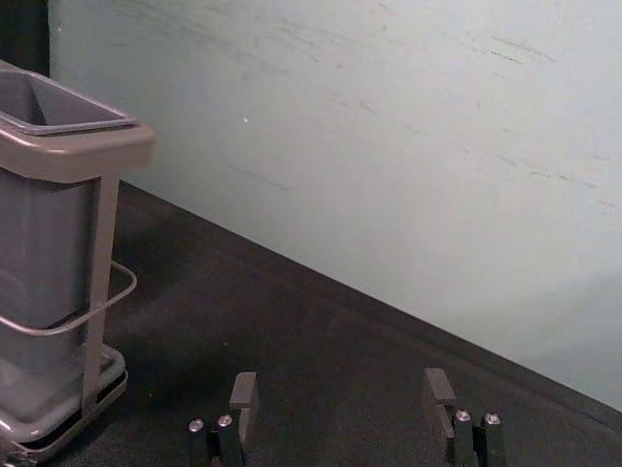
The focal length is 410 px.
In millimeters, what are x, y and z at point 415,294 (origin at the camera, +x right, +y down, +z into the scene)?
(186, 108, 733)

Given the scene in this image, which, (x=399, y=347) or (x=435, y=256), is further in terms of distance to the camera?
(x=435, y=256)

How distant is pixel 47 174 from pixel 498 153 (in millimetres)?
609

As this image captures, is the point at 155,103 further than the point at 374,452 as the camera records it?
Yes

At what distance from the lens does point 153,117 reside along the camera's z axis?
77.2cm

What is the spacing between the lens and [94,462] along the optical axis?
0.222 meters

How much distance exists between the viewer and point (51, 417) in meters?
0.204

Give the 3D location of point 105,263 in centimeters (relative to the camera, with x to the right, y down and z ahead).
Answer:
(-9.2, 1.4, 18.4)

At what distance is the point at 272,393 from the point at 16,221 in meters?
0.198

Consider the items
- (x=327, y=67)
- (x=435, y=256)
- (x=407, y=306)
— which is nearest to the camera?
(x=327, y=67)

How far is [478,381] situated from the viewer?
1.173ft

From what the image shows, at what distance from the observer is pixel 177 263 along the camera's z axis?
0.370 metres

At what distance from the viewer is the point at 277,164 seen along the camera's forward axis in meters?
0.728

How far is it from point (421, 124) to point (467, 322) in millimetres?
351

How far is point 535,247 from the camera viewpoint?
639 millimetres

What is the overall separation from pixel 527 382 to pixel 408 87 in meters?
0.434

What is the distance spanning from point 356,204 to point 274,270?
33.5 centimetres

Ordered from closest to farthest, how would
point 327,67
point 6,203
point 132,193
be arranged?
point 6,203 → point 132,193 → point 327,67

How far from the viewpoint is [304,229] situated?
75.7cm

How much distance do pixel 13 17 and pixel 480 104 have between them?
80.6cm

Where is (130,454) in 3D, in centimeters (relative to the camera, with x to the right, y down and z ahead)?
(-10.1, 12.4, 23.0)

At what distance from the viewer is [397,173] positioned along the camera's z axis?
0.669m

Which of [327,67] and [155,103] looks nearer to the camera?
[327,67]
